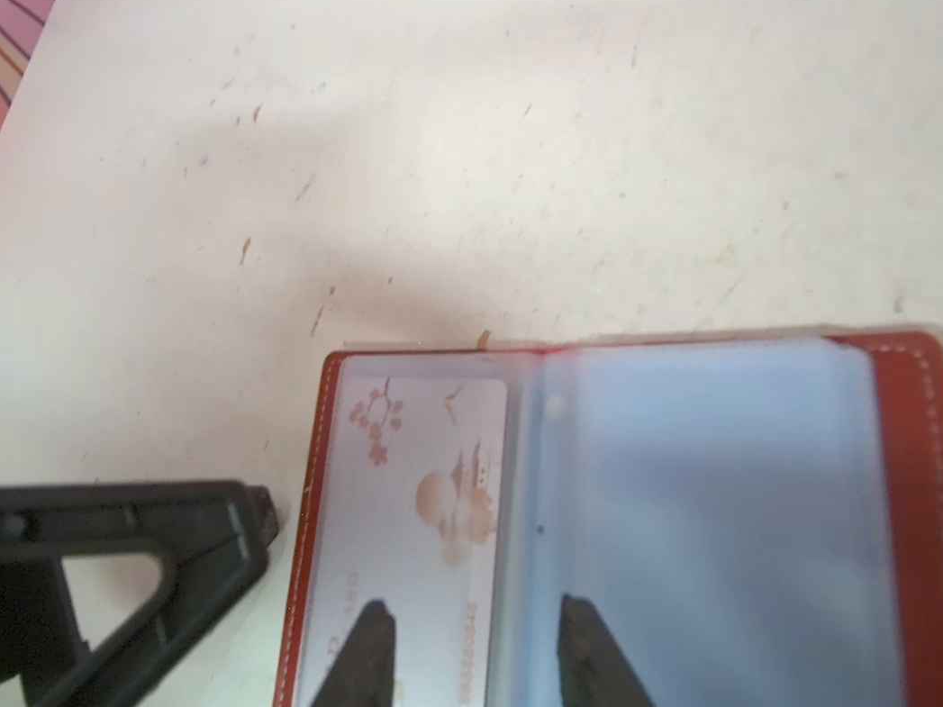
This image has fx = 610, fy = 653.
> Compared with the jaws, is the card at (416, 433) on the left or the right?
left
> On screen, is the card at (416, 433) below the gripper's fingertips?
no
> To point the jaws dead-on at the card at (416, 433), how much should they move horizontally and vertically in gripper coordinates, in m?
left by 0.012 m and down by 0.020 m
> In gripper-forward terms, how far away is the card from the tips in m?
0.069 m
